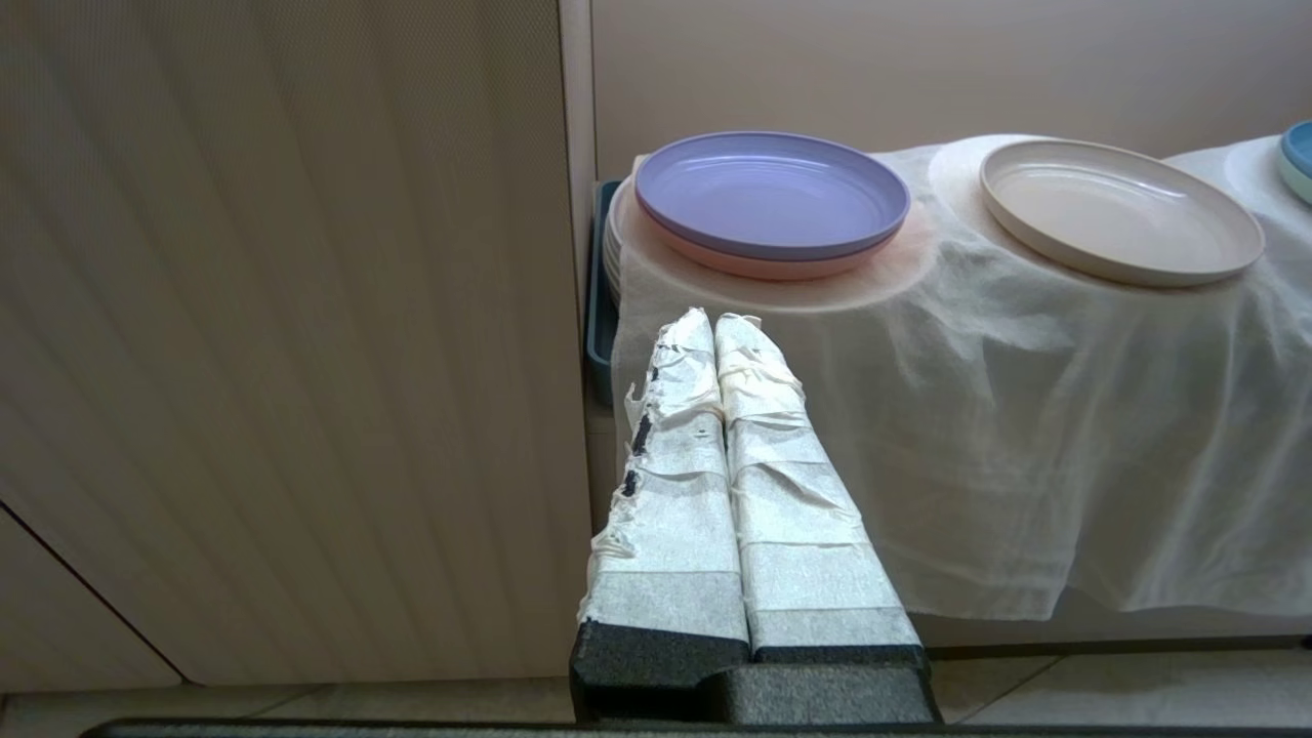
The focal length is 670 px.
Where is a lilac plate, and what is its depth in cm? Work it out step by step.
Location: (771, 192)
Endpoints: (635, 190), (909, 204)
Size in pixels = √((909 - 635)² + (204 - 190)²) = 274 px
Physical size ≈ 19.9 cm
Depth = focal length × physical size / size in pixels = 670 × 19.9 / 274 = 48.7 cm
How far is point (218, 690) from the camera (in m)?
0.693
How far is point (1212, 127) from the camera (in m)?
0.709
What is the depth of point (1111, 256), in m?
0.481
